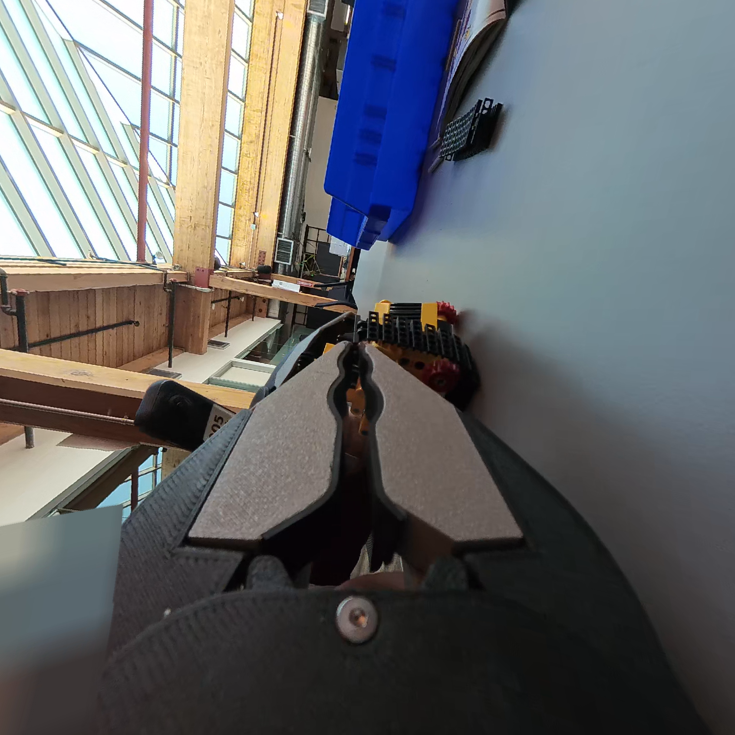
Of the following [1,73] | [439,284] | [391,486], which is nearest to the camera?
[391,486]

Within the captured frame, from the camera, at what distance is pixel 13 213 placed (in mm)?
3857

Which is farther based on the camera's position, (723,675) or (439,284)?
(439,284)

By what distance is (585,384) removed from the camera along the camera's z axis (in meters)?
0.10

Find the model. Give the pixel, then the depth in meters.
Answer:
(428, 311), 0.178 meters

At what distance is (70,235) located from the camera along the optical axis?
458.1cm

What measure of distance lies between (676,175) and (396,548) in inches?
4.04

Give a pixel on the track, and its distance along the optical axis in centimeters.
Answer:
(413, 336), 15.7 centimeters

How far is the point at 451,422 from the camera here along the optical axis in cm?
9.3

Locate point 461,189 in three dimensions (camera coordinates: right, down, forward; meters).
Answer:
(0.063, -0.120, 0.243)

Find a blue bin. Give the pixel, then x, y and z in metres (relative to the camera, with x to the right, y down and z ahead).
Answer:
(381, 110), at (0.014, -0.271, 0.380)

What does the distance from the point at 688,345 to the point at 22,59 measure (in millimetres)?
7166

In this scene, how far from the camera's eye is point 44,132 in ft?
15.41

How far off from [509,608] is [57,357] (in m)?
4.67

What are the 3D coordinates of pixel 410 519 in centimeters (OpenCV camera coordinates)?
(0.8, 2.9, 6.7)

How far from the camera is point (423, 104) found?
0.39 m

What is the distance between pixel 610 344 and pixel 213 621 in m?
0.10

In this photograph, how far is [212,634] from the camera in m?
0.05

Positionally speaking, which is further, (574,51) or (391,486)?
(574,51)

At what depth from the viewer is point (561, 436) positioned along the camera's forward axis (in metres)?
0.10
